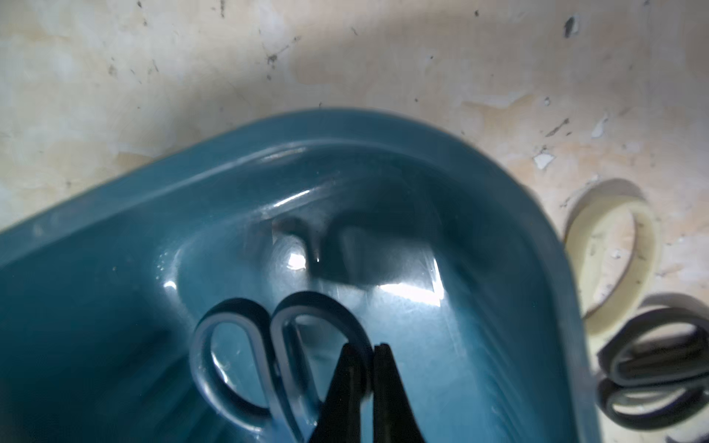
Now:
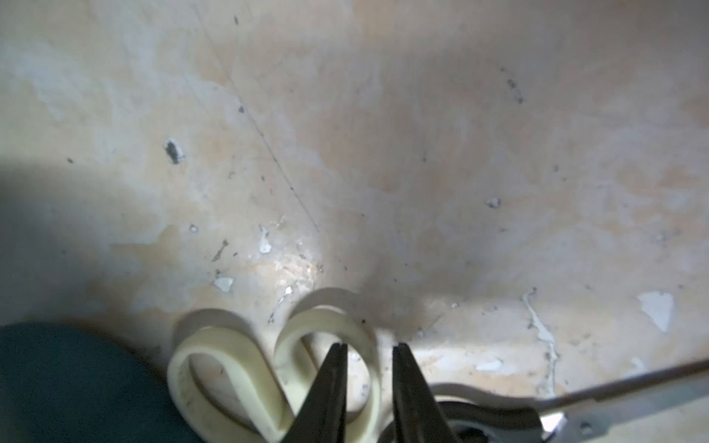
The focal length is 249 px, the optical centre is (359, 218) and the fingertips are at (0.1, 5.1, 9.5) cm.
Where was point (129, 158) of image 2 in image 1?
[529, 23]
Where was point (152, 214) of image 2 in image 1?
[519, 80]
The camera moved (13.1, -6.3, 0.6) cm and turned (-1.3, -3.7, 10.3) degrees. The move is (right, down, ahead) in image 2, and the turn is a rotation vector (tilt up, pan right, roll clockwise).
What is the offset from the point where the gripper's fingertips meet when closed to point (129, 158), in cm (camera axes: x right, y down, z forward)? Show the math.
Match in image 1: (529, 23)
Lens distortion: small
With the camera's turn undone = (529, 23) rotated by (1.3, 3.7, -10.3) degrees = (516, -26)
Shift in x = 516 - 129 = 387 px
Pixels from centre = 516 - 359 = 157 px
Depth = (focal length · move right - pixels from centre · move ahead) / shift = (249 · 13.1 - 157 · 0.6) / 387 = (3261.9 - 94.2) / 387 = 3167.7 / 387 = 8.2 cm
Right of the camera ≈ -7.6 cm
Down from the camera ≈ -1.8 cm
From the fingertips = (right, down, depth) - fingertips = (-7.6, -1.8, 8.2) - (0.1, 5.1, 9.5) = (-7.7, -6.9, -1.3) cm
If I closed now, would that point be between the fingertips? no
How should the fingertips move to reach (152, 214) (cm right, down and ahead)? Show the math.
Match in image 1: (519, 80)
Lens distortion: small
With the camera's turn undone = (519, 80) rotated by (1.3, 3.7, -10.3) degrees = (515, 37)
Shift in x = 515 - 152 = 363 px
Pixels from centre = 515 - 359 = 156 px
Depth = (focal length · move right - pixels from centre · move ahead) / shift = (249 · 13.1 - 156 · 0.6) / 363 = (3261.9 - 93.6) / 363 = 3168.3 / 363 = 8.7 cm
Right of the camera = (x - centre x) · depth / focal length = (152 - 359) · 8.7 / 249 = -7.2 cm
Down from the camera = (y - centre y) · depth / focal length = (214 - 218) · 8.7 / 249 = -0.1 cm
From the fingertips = (right, down, depth) - fingertips = (-7.2, -0.1, 8.7) - (0.1, 5.1, 9.5) = (-7.3, -5.2, -0.8) cm
If I closed now, would that point be between the fingertips? no
